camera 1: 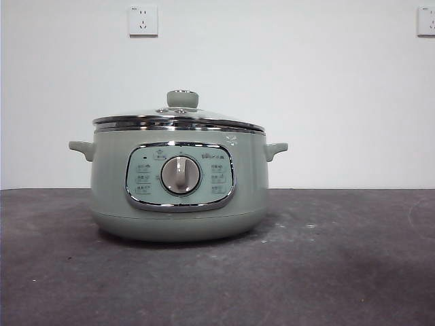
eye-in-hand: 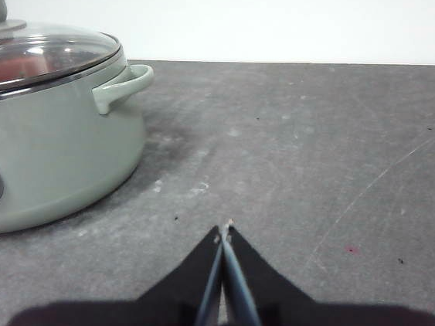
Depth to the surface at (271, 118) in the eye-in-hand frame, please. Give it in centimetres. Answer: about 51.7 centimeters
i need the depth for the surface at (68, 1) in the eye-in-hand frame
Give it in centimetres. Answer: about 84.3 centimeters
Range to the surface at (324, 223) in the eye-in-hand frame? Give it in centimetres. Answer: about 31.3 centimeters
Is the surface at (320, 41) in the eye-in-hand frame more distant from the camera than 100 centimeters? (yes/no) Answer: no
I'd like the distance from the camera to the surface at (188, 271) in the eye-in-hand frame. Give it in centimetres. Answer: about 9.2 centimeters
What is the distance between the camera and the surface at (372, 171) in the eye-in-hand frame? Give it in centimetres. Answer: about 37.8 centimeters
